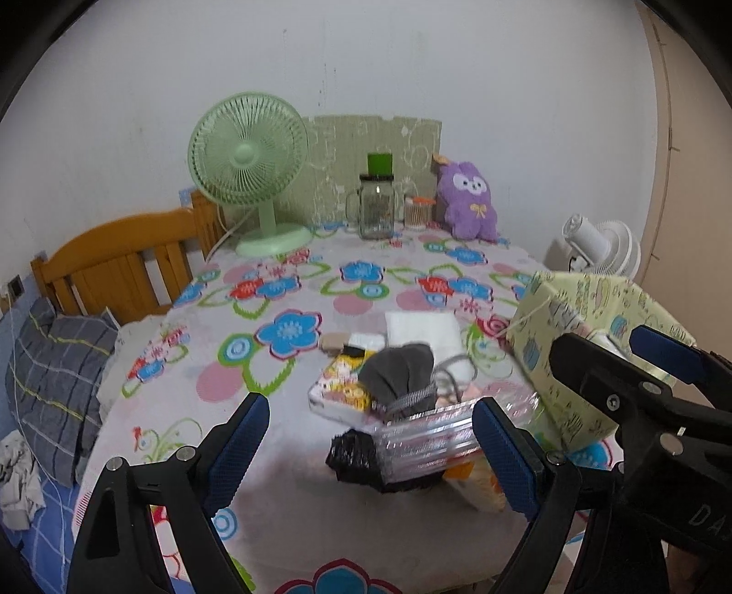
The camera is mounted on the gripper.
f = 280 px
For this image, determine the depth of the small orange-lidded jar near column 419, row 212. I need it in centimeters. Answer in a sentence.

Looking through the camera, the small orange-lidded jar near column 419, row 212 is about 61.9 cm away.

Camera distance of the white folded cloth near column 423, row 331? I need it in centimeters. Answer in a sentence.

The estimated depth of the white folded cloth near column 423, row 331 from the camera is 26.2 cm.

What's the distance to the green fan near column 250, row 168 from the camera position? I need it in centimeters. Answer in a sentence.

The green fan near column 250, row 168 appears at a camera distance of 38.9 cm.

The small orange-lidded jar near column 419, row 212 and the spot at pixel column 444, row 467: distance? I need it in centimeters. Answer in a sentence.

Taking depth into account, the small orange-lidded jar near column 419, row 212 and the spot at pixel column 444, row 467 are 58.8 cm apart.

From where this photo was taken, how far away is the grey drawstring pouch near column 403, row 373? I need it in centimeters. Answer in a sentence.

Measured from the camera, the grey drawstring pouch near column 403, row 373 is 19.1 cm away.

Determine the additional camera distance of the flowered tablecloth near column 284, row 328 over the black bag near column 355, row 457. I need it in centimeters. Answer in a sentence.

The camera's distance to the flowered tablecloth near column 284, row 328 is greater than its distance to the black bag near column 355, row 457 by 17.7 cm.

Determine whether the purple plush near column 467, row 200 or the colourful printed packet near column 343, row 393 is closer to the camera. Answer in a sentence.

In this photo, of the purple plush near column 467, row 200 and the colourful printed packet near column 343, row 393, the one closer to the camera is the colourful printed packet.

